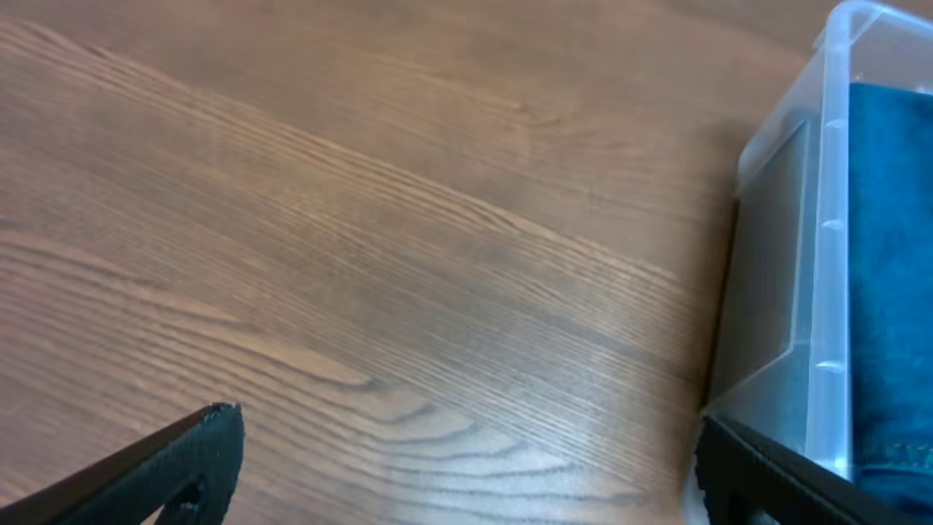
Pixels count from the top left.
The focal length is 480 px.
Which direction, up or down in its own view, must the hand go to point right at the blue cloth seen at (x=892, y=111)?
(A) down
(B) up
B

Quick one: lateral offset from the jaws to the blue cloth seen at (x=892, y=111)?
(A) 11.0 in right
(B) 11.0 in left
A

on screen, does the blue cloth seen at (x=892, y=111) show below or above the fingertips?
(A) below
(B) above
B

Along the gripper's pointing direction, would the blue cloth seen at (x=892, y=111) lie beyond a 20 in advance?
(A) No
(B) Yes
A

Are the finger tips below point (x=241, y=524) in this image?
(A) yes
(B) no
B

